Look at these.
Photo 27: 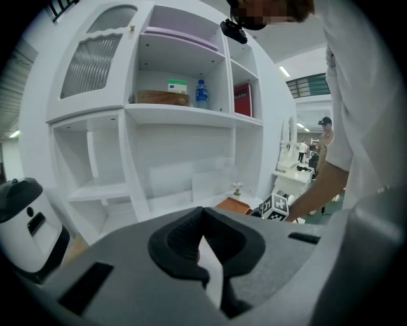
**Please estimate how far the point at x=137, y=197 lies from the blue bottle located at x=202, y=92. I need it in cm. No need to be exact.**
57 centimetres

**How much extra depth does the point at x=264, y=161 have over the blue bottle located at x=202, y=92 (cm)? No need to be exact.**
55 centimetres

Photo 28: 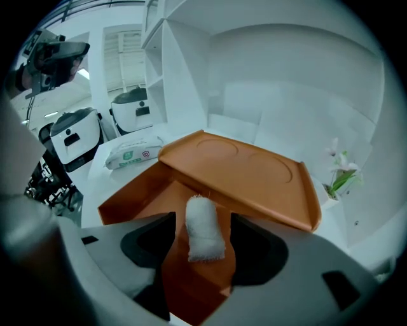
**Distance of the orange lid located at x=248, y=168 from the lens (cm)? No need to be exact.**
14 centimetres

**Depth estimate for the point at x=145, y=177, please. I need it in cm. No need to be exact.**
14 centimetres

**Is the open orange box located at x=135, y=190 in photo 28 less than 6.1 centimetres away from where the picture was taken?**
no

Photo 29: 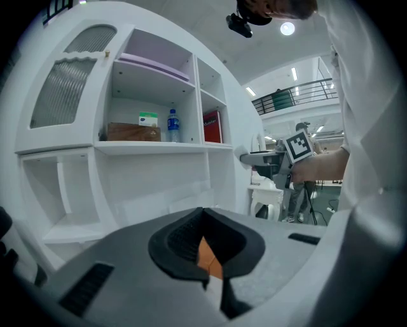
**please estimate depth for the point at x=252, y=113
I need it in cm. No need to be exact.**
168 centimetres

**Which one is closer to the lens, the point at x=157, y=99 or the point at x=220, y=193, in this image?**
the point at x=157, y=99

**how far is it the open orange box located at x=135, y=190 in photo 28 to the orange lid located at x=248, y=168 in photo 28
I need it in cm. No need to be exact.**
18 centimetres

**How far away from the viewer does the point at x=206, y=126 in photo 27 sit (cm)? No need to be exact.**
65 centimetres

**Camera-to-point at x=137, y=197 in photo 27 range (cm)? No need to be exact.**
31 centimetres

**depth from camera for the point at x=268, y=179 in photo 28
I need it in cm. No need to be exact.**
12 centimetres

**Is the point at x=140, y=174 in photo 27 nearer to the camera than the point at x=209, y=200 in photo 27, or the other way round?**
the point at x=140, y=174 in photo 27

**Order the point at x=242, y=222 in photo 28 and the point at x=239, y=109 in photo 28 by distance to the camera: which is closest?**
the point at x=242, y=222 in photo 28

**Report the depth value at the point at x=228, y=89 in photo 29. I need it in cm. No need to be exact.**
113 centimetres

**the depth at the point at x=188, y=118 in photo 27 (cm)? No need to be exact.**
41 centimetres

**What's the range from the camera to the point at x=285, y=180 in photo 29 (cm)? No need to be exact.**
21 centimetres

